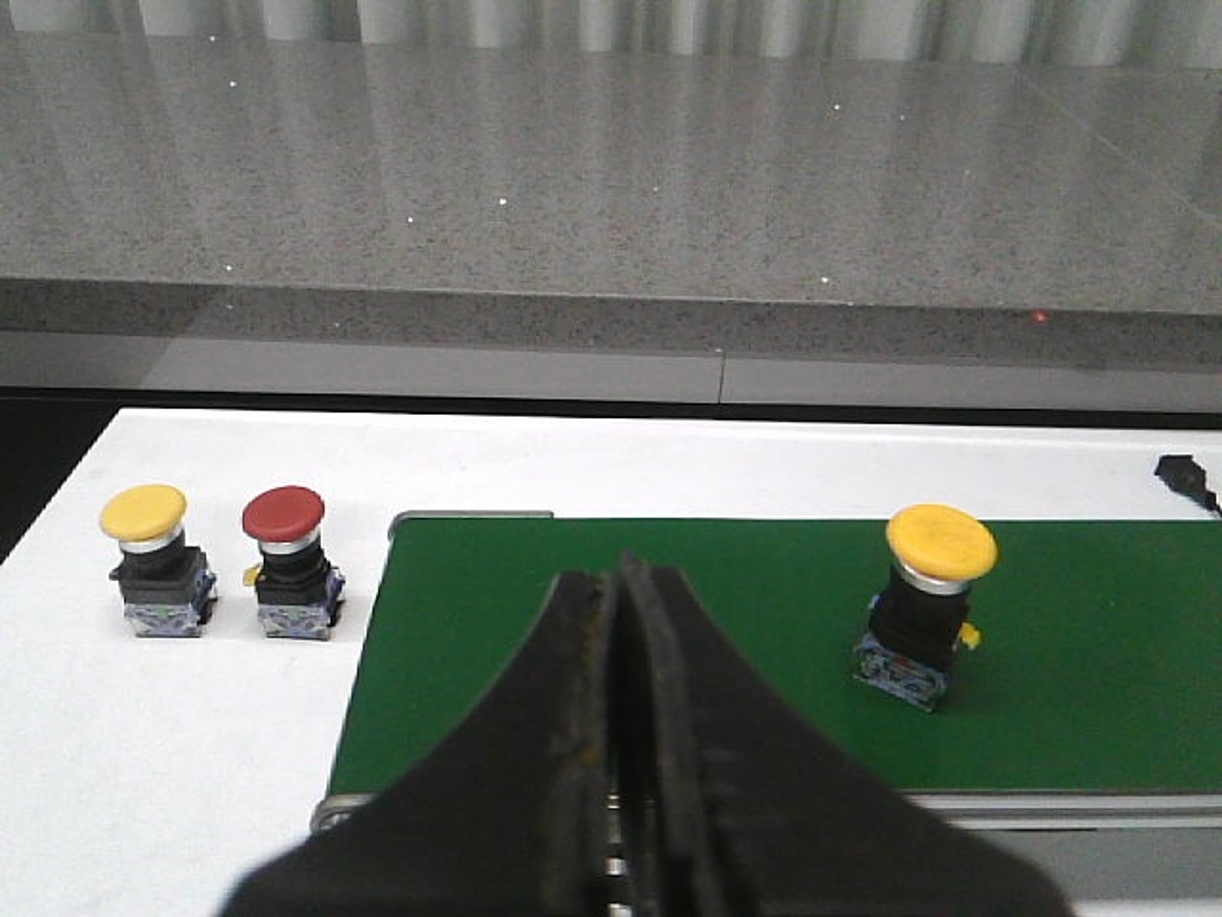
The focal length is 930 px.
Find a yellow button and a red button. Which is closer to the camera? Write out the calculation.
Yellow button: pixel (936, 539), depth ≈ 35.0 cm
Red button: pixel (281, 514), depth ≈ 44.7 cm
Compare the depths: 35.0 < 44.7
Closer: yellow button
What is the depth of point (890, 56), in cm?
109.6
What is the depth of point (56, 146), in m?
0.797
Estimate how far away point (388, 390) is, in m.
0.647
